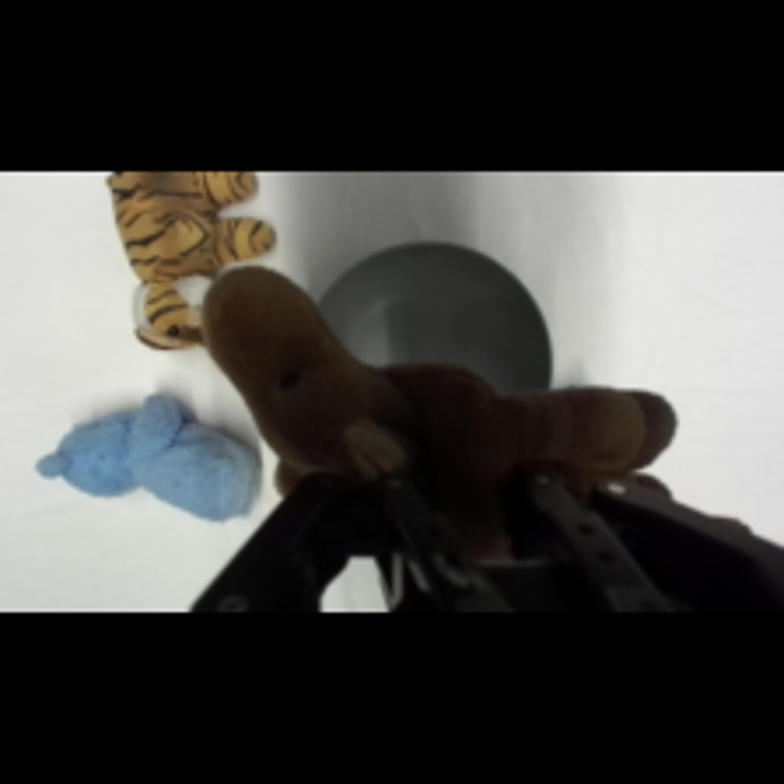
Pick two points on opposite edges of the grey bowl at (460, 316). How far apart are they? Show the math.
Actual size ≈ 15.2 cm
Edges: (329, 288), (549, 332)
Apparent size = √((549 − 329)² + (332 − 288)²) = 224 px
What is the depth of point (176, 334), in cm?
29.1
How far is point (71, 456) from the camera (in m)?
0.300
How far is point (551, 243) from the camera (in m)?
0.333
